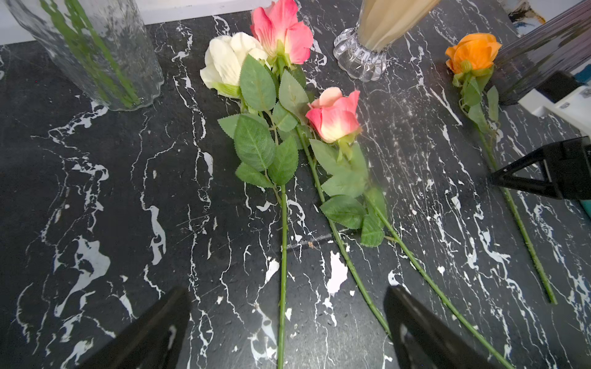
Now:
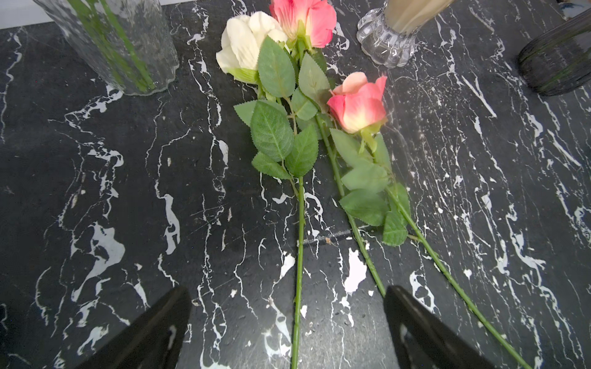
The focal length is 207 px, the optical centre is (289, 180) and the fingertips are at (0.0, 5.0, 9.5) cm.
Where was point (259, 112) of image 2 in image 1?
[242, 125]
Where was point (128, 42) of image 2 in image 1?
[113, 62]
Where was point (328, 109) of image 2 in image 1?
[307, 120]
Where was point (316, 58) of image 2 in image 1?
[295, 74]
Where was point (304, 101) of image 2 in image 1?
[284, 113]
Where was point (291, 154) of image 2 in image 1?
[273, 163]
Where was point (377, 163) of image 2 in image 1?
[354, 170]
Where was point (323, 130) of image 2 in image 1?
[304, 140]
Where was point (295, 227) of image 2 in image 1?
[279, 233]
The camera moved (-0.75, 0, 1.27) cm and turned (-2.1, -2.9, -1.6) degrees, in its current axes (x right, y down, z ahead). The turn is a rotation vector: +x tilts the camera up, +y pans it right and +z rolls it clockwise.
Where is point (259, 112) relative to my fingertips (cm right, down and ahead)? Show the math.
In image 1: (242, 125)
Lens distortion: small
Without the rotation = (242, 125) rotated by (2.1, 2.9, 1.6) degrees = (254, 116)
Disparity in x = 254 - 259 = -5 px, too small to triangulate
Estimated depth: about 21.4 cm
Right of the camera: about -3.1 cm
Down from the camera: about -6.5 cm
From the fingertips = (right, down, depth) - fingertips = (-3.1, -6.5, 21.4) - (0.0, 5.0, 9.5) = (-3.1, -11.5, 11.9) cm
Would closing now pinch that exact spot? no
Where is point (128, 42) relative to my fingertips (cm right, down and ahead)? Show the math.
In image 1: (113, 62)
Lens distortion: small
Without the rotation = (113, 62) rotated by (2.1, 2.9, 1.6) degrees = (130, 52)
Disparity in y = 52 - 42 = 10 px
Pixels from centre = 52 - 180 = -128 px
Depth = (focal length * move down - pixels from centre * move ahead) / disparity = (207 * 0 - (-128) * 1.27) / 10 = (0 - (-162.56)) / 10 = 162.56 / 10 = 16.3 cm
Right of the camera: about -12.7 cm
Down from the camera: about -10.2 cm
From the fingertips = (right, down, depth) - fingertips = (-12.7, -10.2, 16.3) - (0.0, 5.0, 9.5) = (-12.7, -15.2, 6.8) cm
Would closing now pinch that exact spot? no
